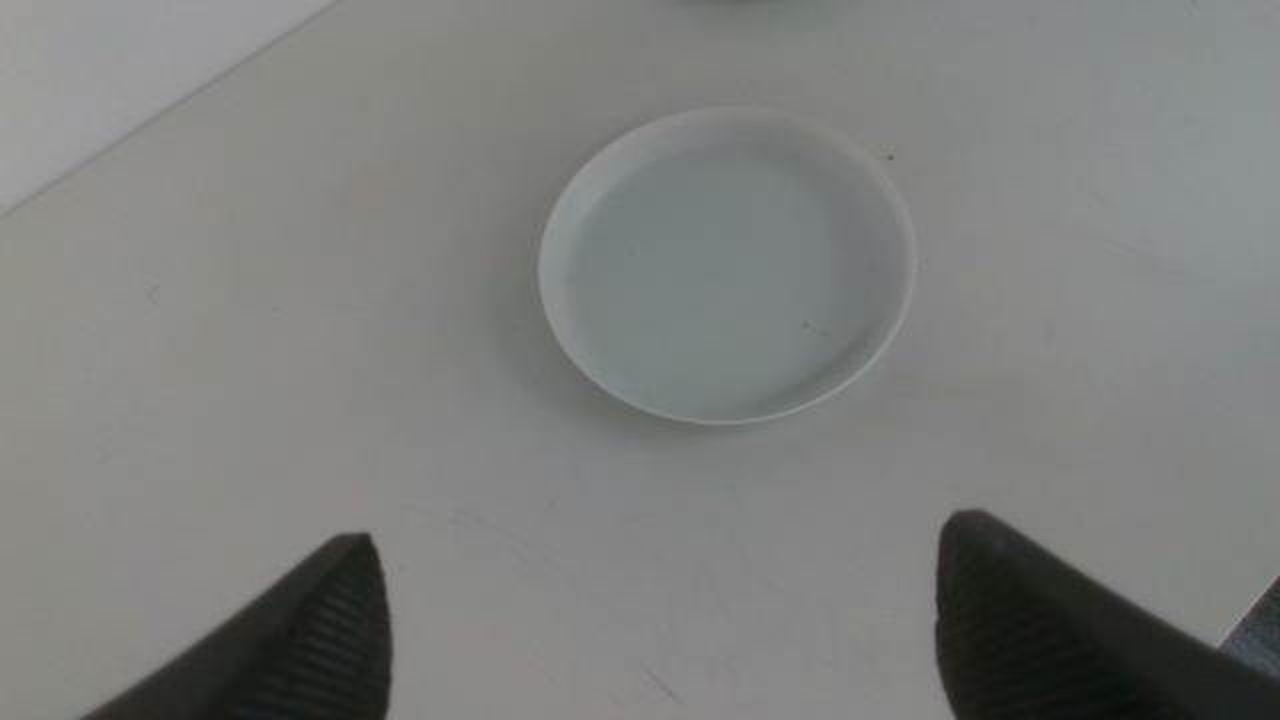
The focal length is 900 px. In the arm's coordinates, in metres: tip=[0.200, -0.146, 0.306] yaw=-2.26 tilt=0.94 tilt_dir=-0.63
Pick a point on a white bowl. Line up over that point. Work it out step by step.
White bowl: at (727, 263)
Going straight down, the gripper lands: below the picture
Offset right in the picture ~ 0.019 m
Offset up in the picture ~ 0.257 m
Picture right, in the arm's axes = (cos(yaw), sin(yaw)) = (cos(-2.26), sin(-2.26)) = (-0.636, -0.772)
Picture up, in the arm's axes = (-sin(yaw), cos(yaw)) = (0.772, -0.636)
Move = offset right * picture right + offset up * picture up = 0.019 * (-0.636, -0.772) + 0.257 * (0.772, -0.636) = (0.186, -0.178) m
New position = tip + move = (0.200, -0.146) + (0.186, -0.178) = (0.386, -0.324) m
Length of the move = sqrt(0.186**2 + (-0.178)**2) = 0.257 m
Lined up before the move (within 0.02 m)? 0.257 >= 0.02, so no
